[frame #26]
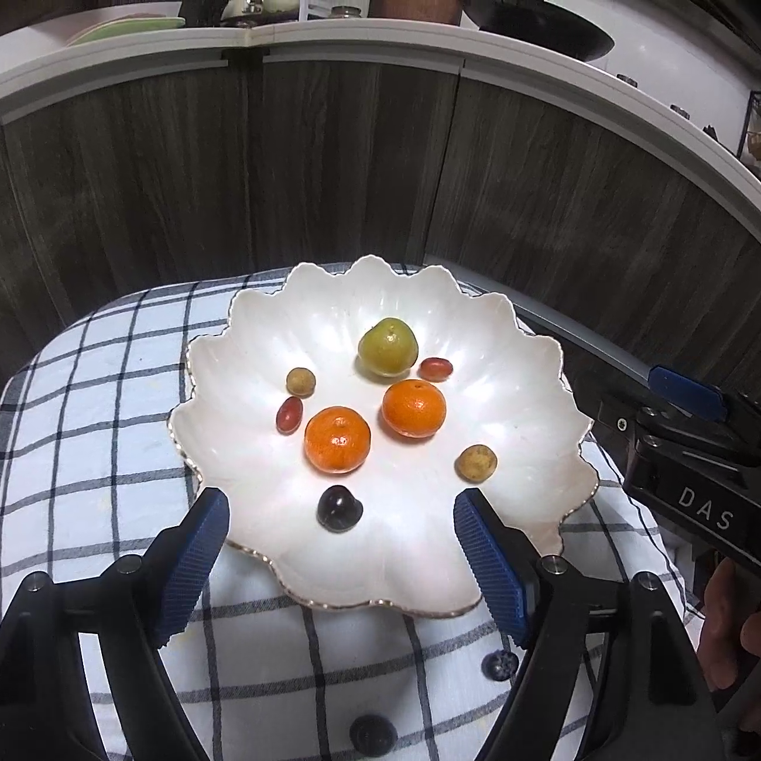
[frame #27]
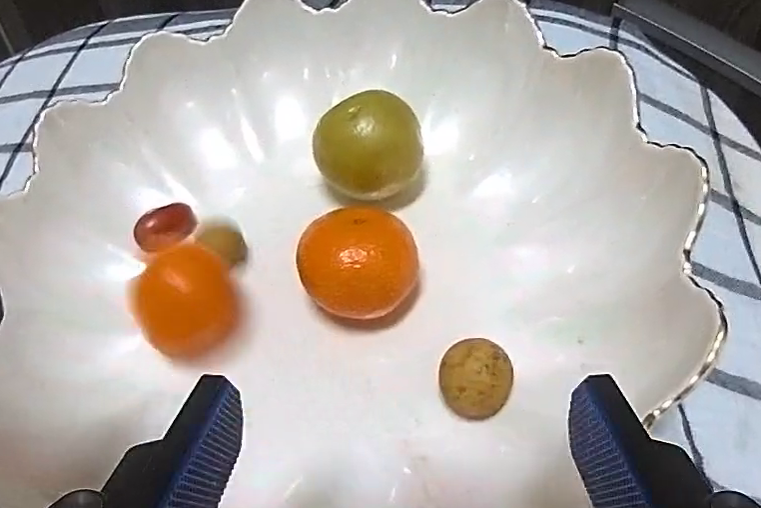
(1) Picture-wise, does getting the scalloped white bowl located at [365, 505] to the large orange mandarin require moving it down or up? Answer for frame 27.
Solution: Up.
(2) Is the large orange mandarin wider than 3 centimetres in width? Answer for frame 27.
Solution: Yes.
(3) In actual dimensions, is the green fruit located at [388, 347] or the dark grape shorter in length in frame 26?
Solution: The dark grape.
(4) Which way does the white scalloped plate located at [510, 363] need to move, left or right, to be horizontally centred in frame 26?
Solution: Left.
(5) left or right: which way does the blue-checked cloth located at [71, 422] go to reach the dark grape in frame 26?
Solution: Right.
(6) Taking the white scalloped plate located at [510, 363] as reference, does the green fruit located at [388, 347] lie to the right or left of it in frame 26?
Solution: Left.
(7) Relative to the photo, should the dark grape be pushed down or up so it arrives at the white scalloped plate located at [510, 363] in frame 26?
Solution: Up.
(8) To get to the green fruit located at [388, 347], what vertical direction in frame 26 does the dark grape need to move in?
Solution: Up.
